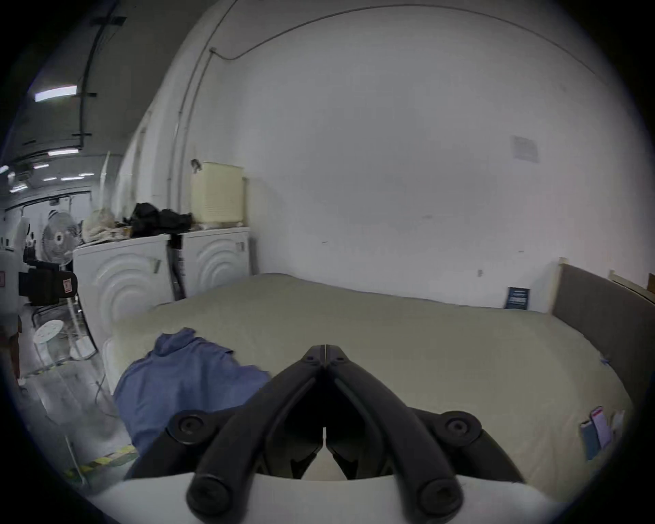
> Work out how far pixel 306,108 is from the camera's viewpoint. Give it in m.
about 1.133 metres
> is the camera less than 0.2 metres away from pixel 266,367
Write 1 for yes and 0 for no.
0
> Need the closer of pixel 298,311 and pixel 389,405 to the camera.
pixel 389,405
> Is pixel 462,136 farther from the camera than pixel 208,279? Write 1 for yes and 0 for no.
0
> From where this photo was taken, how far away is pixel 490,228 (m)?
about 0.826 metres
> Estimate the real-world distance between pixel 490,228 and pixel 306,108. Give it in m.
about 1.456 metres
